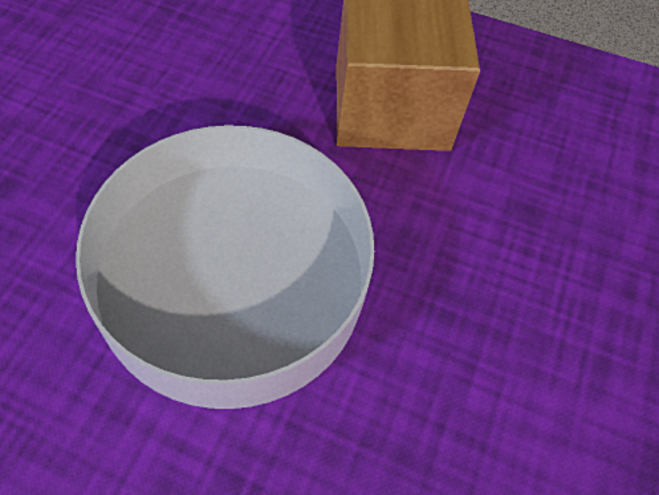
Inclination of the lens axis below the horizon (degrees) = 60
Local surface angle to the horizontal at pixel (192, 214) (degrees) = 0
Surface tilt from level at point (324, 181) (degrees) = 89
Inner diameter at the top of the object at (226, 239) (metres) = 0.10
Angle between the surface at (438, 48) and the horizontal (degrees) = 0
